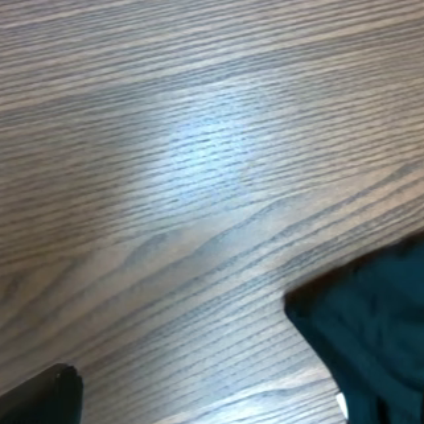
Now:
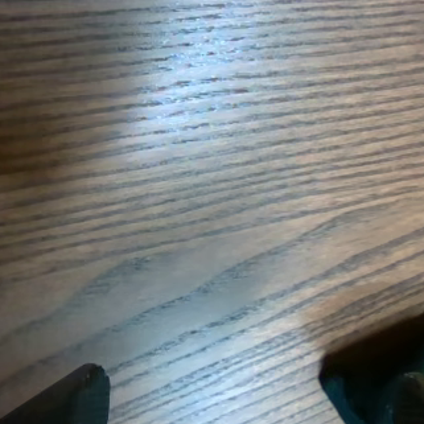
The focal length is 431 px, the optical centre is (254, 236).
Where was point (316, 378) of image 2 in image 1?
[281, 310]
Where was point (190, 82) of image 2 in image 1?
[179, 139]
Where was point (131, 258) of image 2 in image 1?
[157, 234]
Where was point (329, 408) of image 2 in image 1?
[294, 334]
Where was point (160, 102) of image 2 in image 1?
[165, 150]
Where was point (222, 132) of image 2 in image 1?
[198, 162]
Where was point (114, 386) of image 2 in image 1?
[152, 315]
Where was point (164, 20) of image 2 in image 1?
[163, 112]
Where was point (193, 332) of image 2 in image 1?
[196, 278]
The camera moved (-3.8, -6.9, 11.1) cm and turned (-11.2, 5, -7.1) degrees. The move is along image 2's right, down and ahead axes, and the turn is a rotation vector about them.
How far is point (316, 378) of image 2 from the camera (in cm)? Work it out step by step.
In image 1: (281, 310)
Lens distortion: small
Corrected for the turn = (281, 310) rotated by (11.2, -5, 7.1) degrees = (239, 226)
Disparity in y = 226 - 378 = -152 px
Pixels from centre = 226 - 236 = -10 px
Depth = (focal length * move down - pixels from centre * move ahead) / disparity = (431 * (-6.9) - (-10) * 11.1) / (-152) = (-2973.9 - (-111)) / (-152) = -2862.9 / (-152) = 18.8 cm
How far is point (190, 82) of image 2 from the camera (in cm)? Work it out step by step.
In image 1: (179, 139)
Lens distortion: small
Corrected for the turn = (179, 139) rotated by (11.2, -5, 7.1) degrees = (152, 30)
Disparity in y = 30 - 82 = -52 px
Pixels from centre = 30 - 236 = -206 px
Depth = (focal length * move down - pixels from centre * move ahead) / disparity = (431 * (-6.9) - (-206) * 11.1) / (-52) = (-2973.9 - (-2286.6)) / (-52) = -687.3 / (-52) = 13.2 cm
